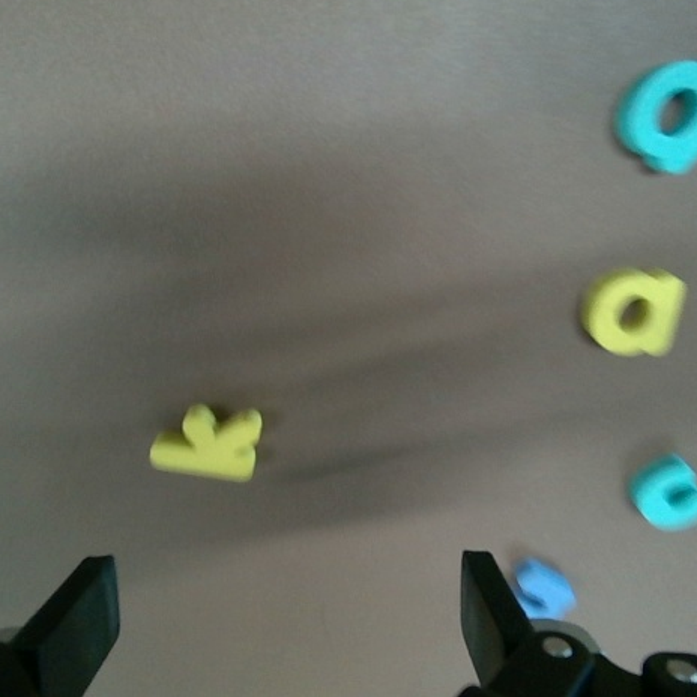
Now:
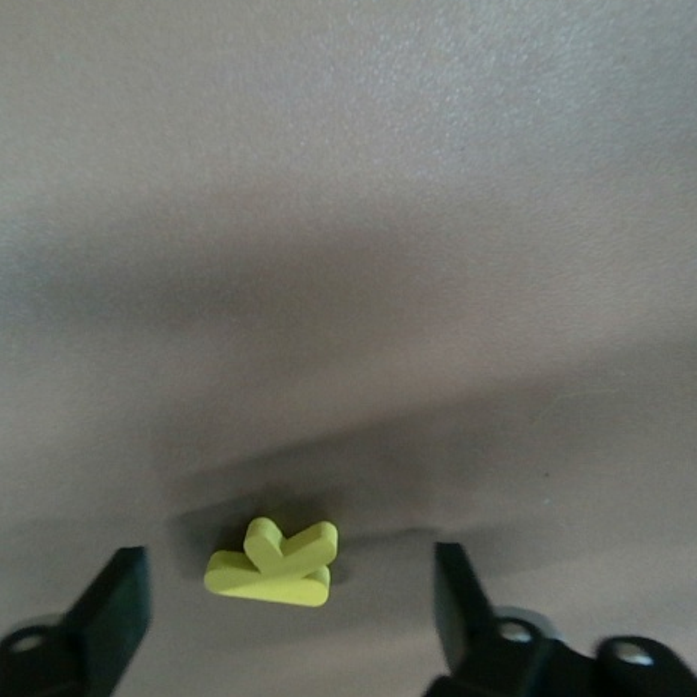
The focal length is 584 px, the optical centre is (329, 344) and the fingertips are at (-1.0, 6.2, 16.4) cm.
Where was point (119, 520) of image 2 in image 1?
[75, 404]
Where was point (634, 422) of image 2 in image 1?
[505, 335]
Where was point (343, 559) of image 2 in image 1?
[266, 439]
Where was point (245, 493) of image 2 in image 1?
[185, 383]
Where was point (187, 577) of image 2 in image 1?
[134, 455]
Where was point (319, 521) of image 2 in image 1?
[246, 407]
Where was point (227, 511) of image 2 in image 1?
[169, 398]
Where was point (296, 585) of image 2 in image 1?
[226, 462]
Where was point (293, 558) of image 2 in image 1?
[224, 439]
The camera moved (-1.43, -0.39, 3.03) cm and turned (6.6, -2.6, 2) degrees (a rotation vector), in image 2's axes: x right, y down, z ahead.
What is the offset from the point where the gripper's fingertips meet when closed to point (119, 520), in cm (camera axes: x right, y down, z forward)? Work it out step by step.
Same point in image 1: (75, 404)
Lens distortion: small
With the camera's turn undone = (75, 404) rotated by (-6.6, 2.6, -2) degrees = (105, 480)
Parallax in y = 480 − 520 = -40 px
Pixels from centre = 480 − 344 = 136 px
Depth = (focal length × move down − pixels from centre × move ahead) / parallax = (584 × (-0.39) − 136 × 3.03) / (-40) = (-227.76 − 412.08) / (-40) = -639.84 / (-40) = 16.0 cm
Right of the camera = (x − centre x) × depth / focal length = (119 − 329) × 16.0 / 584 = -5.8 cm
Down from the camera = (y − centre y) × depth / focal length = (520 − 344) × 16.0 / 584 = 4.8 cm
From the fingertips = (right, down, depth) − fingertips = (-5.8, 4.8, 16.0) − (-1.0, 6.2, 16.4) = (-4.8, -1.4, -0.4) cm
Would the fingertips close on that exact spot? maybe
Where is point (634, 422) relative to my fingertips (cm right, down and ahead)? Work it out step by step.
Same point in image 1: (505, 335)
Lens distortion: small
With the camera's turn undone = (505, 335) rotated by (-6.6, 2.6, -2) degrees = (536, 396)
Parallax in x = 536 − 634 = -98 px
Pixels from centre = 536 − 329 = 207 px
Depth = (focal length × move right − pixels from centre × move ahead) / parallax = (584 × (-1.43) − 207 × 3.03) / (-98) = (-835.12 − 627.21) / (-98) = -1462.33 / (-98) = 14.9 cm
Right of the camera = (x − centre x) × depth / focal length = (634 − 329) × 14.9 / 584 = 7.8 cm
Down from the camera = (y − centre y) × depth / focal length = (422 − 344) × 14.9 / 584 = 2.0 cm
From the fingertips = (right, down, depth) − fingertips = (7.8, 2.0, 14.9) − (-1.0, 6.2, 16.4) = (8.8, -4.2, -1.5) cm
Would the fingertips close on that exact spot? no
